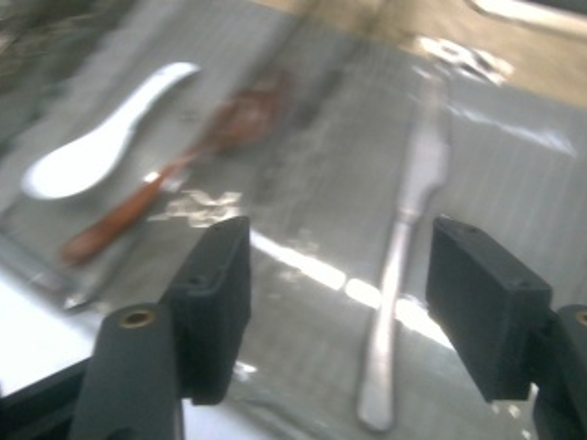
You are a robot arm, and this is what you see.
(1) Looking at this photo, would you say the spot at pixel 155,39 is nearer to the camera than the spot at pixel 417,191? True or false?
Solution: False
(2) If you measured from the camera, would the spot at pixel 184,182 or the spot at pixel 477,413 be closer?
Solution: The spot at pixel 477,413 is nearer the lens.
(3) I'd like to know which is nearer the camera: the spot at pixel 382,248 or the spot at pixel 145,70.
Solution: The spot at pixel 382,248 sits closer.
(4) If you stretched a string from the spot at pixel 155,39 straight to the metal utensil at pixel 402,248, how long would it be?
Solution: Roughly 24.7 cm in a straight line.
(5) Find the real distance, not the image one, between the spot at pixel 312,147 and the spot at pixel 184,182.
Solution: It comes to 8.6 cm.
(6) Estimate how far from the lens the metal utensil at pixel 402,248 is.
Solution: Close to 22.2 cm.
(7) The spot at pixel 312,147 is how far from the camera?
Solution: It's 25.4 cm away.
